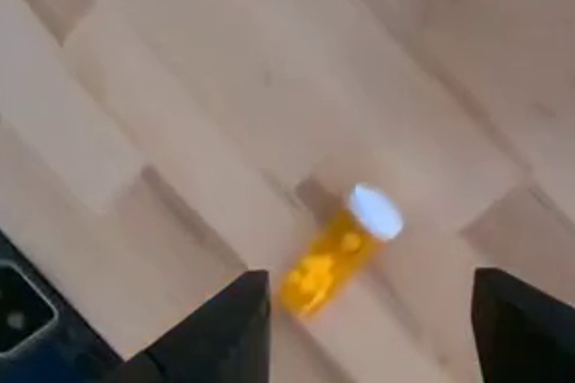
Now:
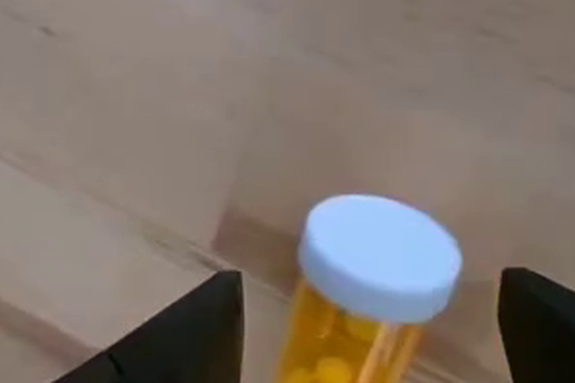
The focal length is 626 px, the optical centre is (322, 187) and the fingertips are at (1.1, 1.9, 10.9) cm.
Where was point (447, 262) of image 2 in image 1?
[398, 223]
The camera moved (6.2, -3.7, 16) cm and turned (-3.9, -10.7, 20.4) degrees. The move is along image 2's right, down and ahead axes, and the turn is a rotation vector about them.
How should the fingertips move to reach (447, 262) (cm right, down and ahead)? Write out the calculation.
In image 1: (398, 223)
Lens distortion: small
Corrected for the turn = (398, 223) rotated by (3.9, 10.7, -20.4) degrees = (519, 131)
Shift in y = 131 - 262 = -131 px
Pixels from centre = 131 - 187 = -56 px
Depth = (focal length * move down - pixels from centre * move ahead) / shift = (626 * (-3.7) - (-56) * 16) / (-131) = (-2316.2 - (-896)) / (-131) = -1420.2 / (-131) = 10.8 cm
Right of the camera = (x - centre x) * depth / focal length = (447 - 322) * 10.8 / 626 = 2.2 cm
Down from the camera = (y - centre y) * depth / focal length = (262 - 187) * 10.8 / 626 = 1.3 cm
From the fingertips = (right, down, depth) - fingertips = (2.2, 1.3, 10.8) - (1.1, 1.9, 10.9) = (1.1, -0.6, -0.1) cm
Between the fingers? yes
